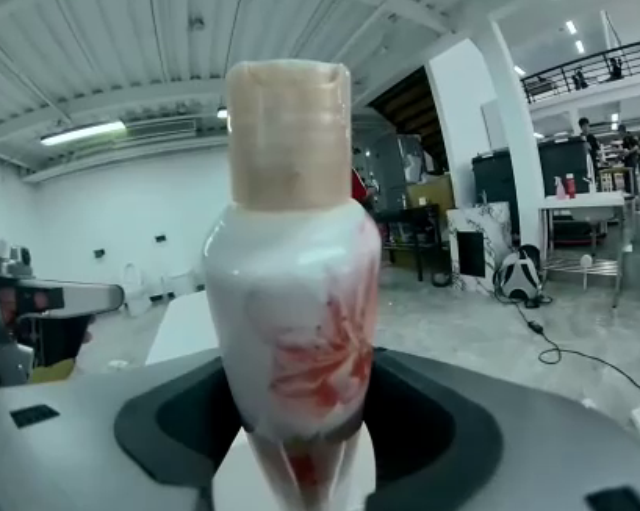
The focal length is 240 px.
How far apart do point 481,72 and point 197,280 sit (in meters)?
6.167

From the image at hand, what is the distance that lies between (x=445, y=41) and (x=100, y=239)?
5.627 m

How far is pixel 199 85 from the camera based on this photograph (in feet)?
7.142

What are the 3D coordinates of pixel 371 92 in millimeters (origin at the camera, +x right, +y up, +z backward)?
(824, 2481, -3089)

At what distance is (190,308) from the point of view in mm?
1401

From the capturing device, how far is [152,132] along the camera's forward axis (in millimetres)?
2641

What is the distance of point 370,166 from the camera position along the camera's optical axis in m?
4.615

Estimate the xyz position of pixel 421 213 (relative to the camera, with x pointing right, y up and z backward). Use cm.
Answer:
(121.2, 48.3, -265.9)

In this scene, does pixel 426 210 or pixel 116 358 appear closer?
pixel 116 358

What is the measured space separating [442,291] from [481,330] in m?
0.822

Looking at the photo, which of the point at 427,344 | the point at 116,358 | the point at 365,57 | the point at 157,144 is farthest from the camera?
the point at 157,144

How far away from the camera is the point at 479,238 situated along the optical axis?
1.932 meters

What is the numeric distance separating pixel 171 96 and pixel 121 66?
0.663 meters

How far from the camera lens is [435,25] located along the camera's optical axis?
5.399 ft

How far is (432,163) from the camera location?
478.2 cm

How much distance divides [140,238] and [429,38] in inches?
198.34

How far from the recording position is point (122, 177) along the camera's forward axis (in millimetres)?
3055

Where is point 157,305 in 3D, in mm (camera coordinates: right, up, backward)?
(-2642, -879, -3391)

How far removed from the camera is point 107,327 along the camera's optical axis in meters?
2.583

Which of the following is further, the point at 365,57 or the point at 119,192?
the point at 119,192

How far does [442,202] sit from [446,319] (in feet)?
5.316

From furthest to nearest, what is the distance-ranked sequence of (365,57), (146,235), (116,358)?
(146,235)
(365,57)
(116,358)

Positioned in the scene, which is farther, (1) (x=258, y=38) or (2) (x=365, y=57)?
(2) (x=365, y=57)
